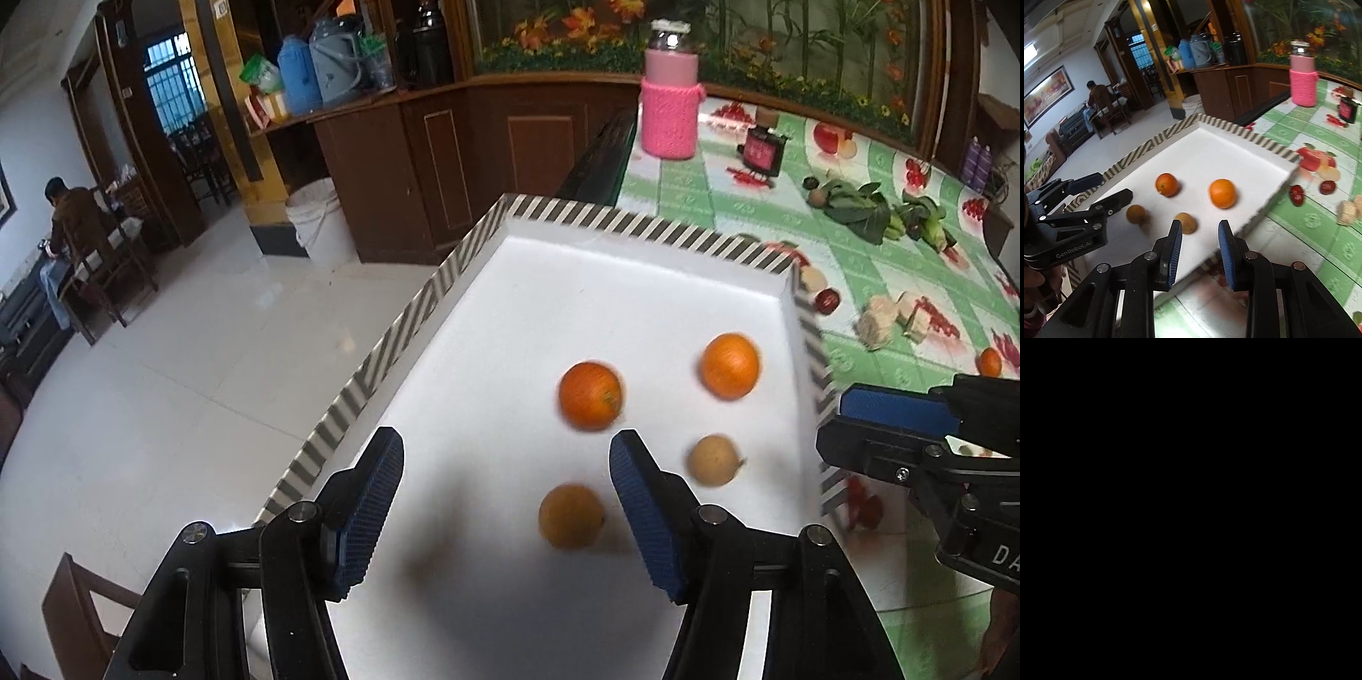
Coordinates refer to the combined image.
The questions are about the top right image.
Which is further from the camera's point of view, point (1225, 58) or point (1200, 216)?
point (1225, 58)

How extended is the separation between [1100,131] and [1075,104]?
1.63 meters

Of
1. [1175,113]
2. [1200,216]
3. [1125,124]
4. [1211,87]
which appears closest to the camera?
[1200,216]

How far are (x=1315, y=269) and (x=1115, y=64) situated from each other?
506.1 cm

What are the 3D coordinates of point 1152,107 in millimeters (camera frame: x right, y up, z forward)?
(-960, 1458, 3482)

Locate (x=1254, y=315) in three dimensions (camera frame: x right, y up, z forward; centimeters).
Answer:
(2.2, -5.1, 3.5)

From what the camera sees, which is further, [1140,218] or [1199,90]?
[1199,90]

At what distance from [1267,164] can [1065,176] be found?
11.558 feet

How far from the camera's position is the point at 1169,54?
1.49 m

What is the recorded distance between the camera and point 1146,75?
142.62 inches

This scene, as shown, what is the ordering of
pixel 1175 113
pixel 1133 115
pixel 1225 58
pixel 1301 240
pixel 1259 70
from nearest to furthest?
pixel 1301 240
pixel 1259 70
pixel 1225 58
pixel 1175 113
pixel 1133 115

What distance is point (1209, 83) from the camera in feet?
4.55

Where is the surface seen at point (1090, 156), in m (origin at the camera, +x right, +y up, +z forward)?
(-1.902, 0.270, 2.570)

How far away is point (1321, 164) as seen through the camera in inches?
7.84

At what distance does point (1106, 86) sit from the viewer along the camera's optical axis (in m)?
2.42

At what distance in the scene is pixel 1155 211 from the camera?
212 millimetres

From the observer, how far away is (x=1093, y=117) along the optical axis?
9.168 feet

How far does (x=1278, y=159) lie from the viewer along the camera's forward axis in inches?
8.14

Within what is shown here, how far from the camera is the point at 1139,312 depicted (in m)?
0.04

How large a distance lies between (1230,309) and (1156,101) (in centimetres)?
410.9

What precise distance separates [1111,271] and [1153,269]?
0.076 ft

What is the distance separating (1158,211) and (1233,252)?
0.15m
